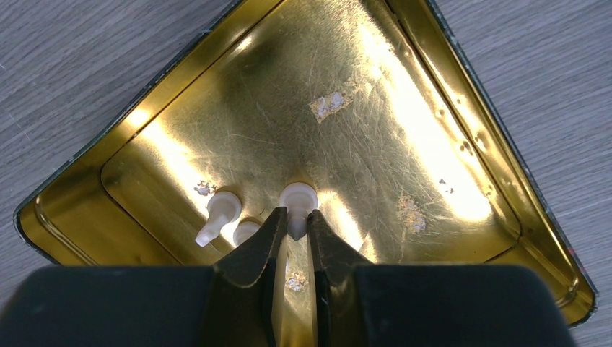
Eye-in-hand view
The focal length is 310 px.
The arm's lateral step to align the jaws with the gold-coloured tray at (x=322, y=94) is 12 mm right.
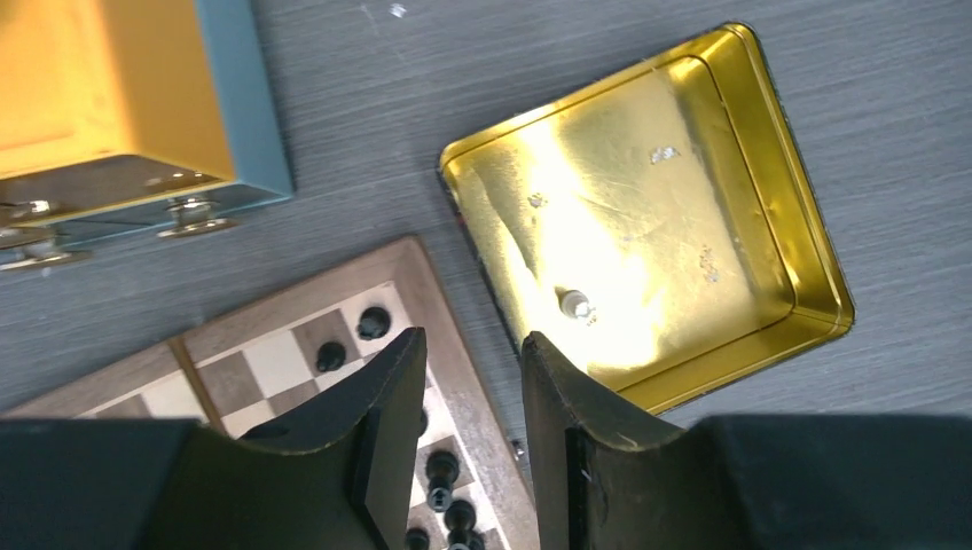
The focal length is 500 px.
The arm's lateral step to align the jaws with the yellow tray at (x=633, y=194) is 95 mm right.
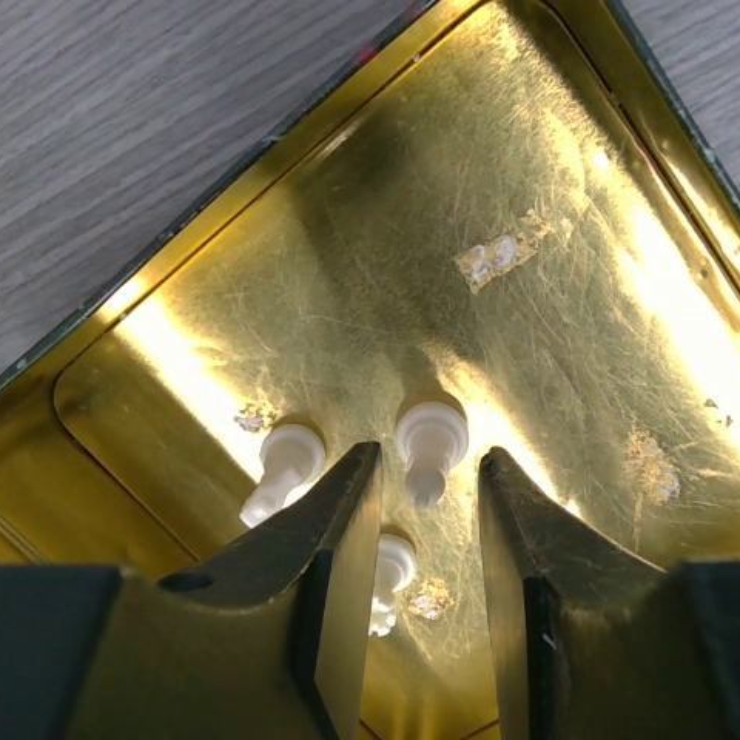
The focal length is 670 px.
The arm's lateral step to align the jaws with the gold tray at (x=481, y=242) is 14 mm right.
